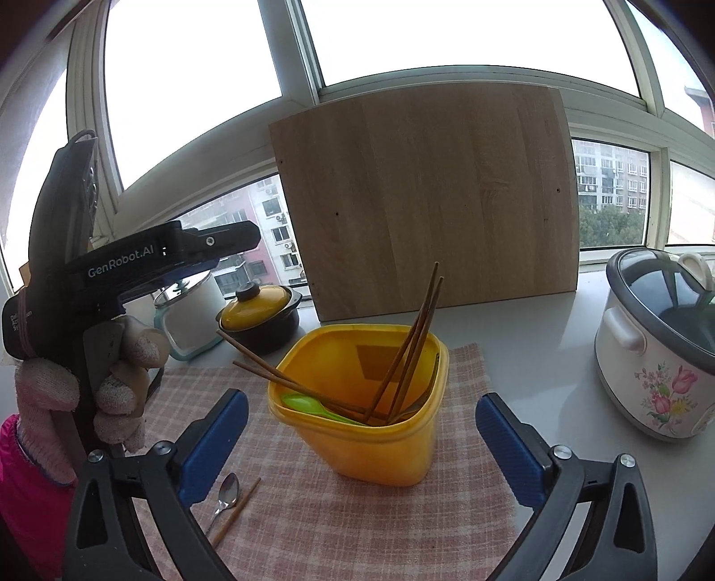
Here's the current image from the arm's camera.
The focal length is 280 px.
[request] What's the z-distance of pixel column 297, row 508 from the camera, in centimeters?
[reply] The depth is 24.5 centimeters.
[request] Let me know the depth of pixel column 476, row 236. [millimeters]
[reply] Roughly 443 millimeters.
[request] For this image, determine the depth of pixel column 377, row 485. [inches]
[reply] Depth: 10.1 inches.
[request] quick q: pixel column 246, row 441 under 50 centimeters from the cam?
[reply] yep
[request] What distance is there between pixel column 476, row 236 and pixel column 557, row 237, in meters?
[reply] That's roughly 0.173 meters.
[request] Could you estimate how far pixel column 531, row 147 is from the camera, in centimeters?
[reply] I'd say 34.8 centimeters.
